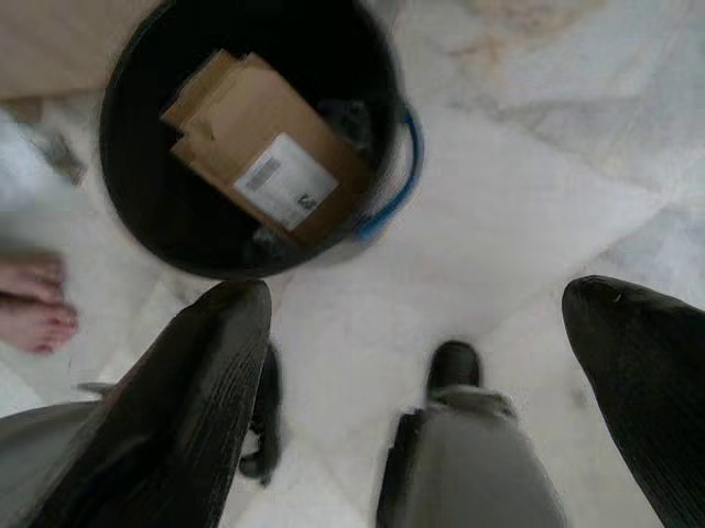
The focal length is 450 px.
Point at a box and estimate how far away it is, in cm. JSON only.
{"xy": [256, 140], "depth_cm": 50.6}
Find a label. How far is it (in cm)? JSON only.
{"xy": [284, 184], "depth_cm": 53.8}
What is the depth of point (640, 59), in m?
0.583
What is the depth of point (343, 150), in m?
0.538
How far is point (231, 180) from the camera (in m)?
0.525
